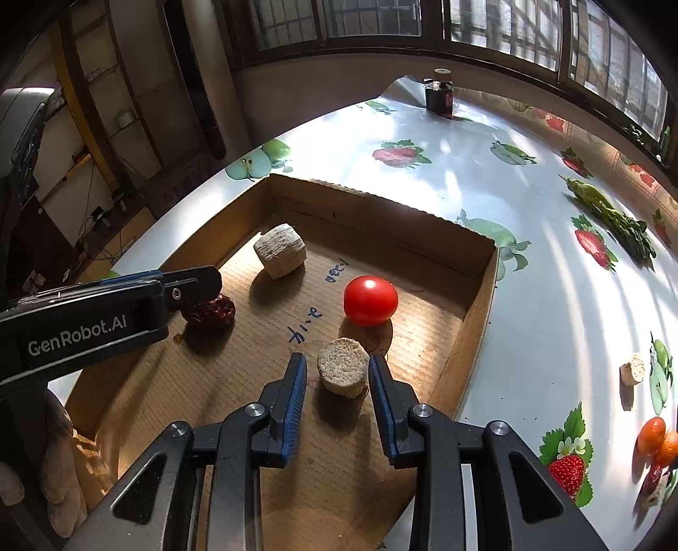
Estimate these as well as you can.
Q1. Could you estimate how far point (316,490) is from the camera?
A1. Roughly 10.8 centimeters.

Q2. Find the distance between point (246,203) and point (400,96).
A2. Roughly 44.2 centimeters.

Q3. how about point (437,151), is it farther than 20 centimeters from the camera
A3. Yes.

Q4. What's the z-distance of point (137,365) from the camera?
A4. Roughly 15.9 centimeters.

Q5. What's the distance to point (246,203) from the camera position?
A5. Roughly 21.4 centimeters.

Q6. What is the true 3D distance from point (307,88) to point (137,365)?
A6. Roughly 159.5 centimeters.

Q7. please estimate depth for point (345,298)
A7. Roughly 15.0 centimeters.

